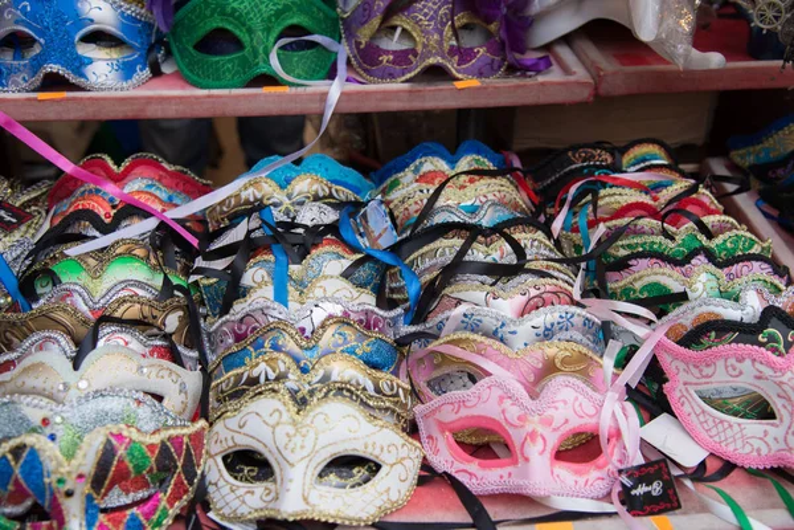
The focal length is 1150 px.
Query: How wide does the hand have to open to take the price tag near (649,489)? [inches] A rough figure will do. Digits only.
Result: 2
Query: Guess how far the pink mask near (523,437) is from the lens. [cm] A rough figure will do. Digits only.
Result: 98
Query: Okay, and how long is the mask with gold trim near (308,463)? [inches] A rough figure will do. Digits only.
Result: 7
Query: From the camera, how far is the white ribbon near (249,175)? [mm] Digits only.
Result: 1163
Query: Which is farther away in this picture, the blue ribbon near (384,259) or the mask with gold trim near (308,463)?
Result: blue ribbon
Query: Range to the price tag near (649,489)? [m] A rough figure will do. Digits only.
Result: 0.98
